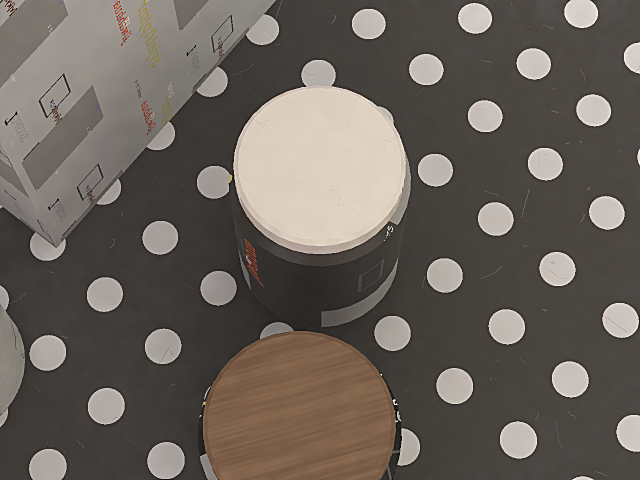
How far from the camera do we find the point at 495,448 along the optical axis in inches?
28.30

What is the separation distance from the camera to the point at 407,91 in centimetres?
78.0

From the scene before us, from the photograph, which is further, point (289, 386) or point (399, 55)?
point (399, 55)

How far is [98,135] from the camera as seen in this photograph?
704 millimetres

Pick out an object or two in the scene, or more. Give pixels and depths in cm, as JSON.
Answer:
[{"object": "jar", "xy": [319, 204], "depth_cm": 62.6}]

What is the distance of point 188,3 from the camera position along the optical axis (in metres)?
0.696

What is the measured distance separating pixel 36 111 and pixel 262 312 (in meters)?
0.171

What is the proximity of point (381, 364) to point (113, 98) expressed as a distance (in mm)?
185

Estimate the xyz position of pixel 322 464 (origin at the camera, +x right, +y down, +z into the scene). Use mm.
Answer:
(1, 90, 593)

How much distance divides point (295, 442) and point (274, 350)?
0.129 ft

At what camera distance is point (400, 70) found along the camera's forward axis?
78.3 centimetres

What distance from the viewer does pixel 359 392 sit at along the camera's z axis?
0.603 meters

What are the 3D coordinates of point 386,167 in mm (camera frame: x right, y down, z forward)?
(28, -31, 631)

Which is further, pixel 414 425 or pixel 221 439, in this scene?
pixel 414 425

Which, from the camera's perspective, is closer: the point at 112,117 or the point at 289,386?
the point at 289,386

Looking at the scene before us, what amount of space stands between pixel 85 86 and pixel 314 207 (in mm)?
119

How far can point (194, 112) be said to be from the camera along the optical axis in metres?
0.776

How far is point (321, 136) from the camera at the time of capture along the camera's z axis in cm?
63.6
